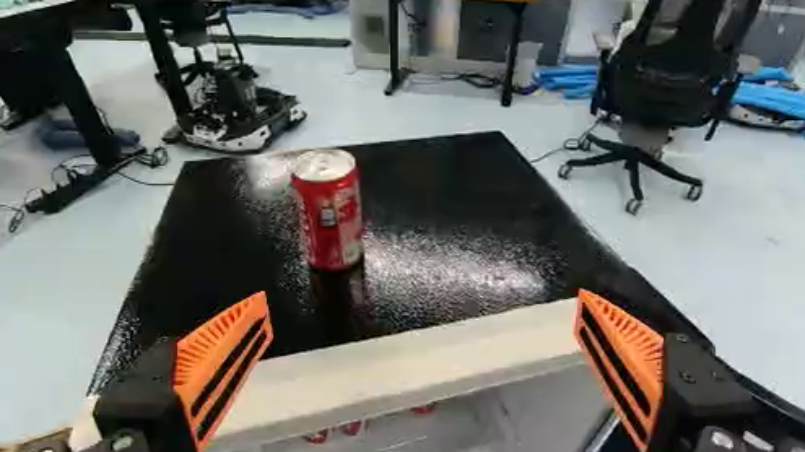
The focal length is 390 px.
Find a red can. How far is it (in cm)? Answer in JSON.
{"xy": [326, 179], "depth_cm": 31.9}
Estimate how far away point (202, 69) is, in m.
2.77
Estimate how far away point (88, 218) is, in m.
1.68
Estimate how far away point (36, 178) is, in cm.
192.8
